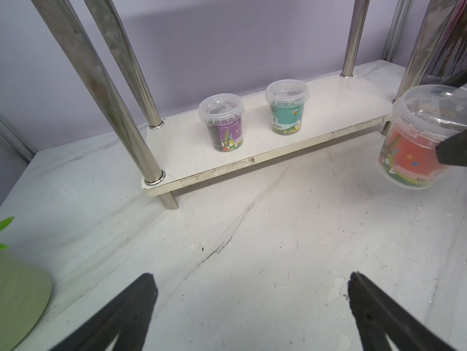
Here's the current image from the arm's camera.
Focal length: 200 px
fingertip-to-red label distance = 16.4 cm
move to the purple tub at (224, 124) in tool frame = left by 4.4 cm, up by 1.8 cm and forward by 22.1 cm
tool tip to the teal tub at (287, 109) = 25.8 cm
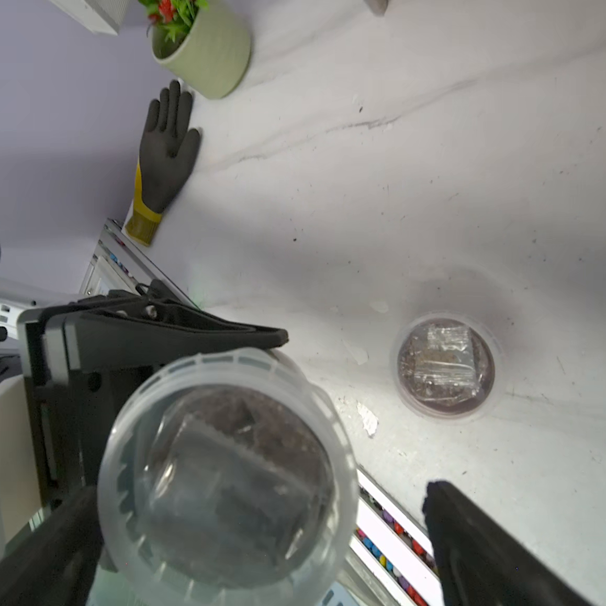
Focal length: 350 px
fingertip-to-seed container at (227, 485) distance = 1.1 cm
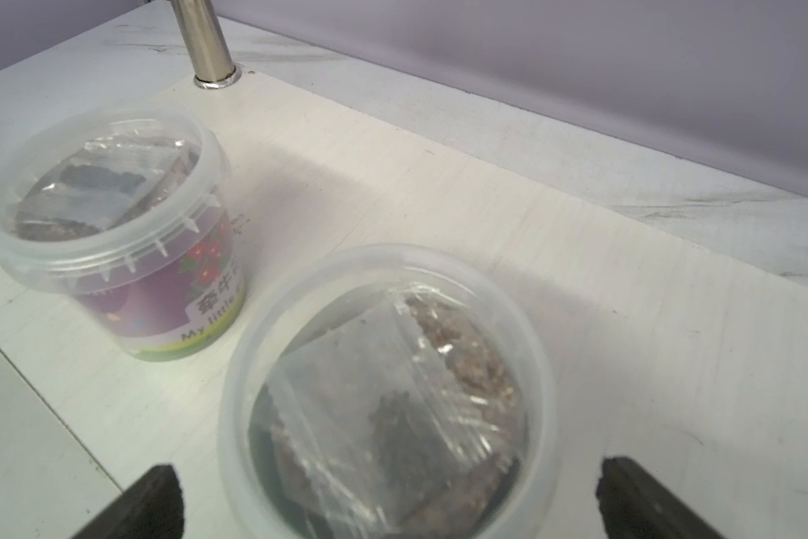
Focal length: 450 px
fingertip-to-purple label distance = 9.2 cm
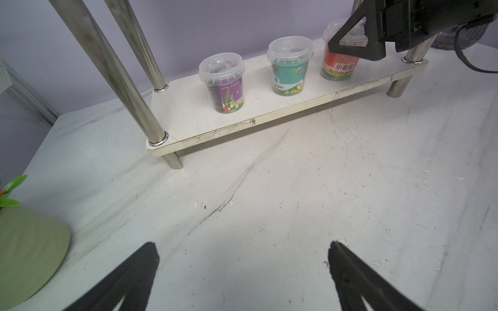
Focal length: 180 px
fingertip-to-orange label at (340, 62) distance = 30.6 cm
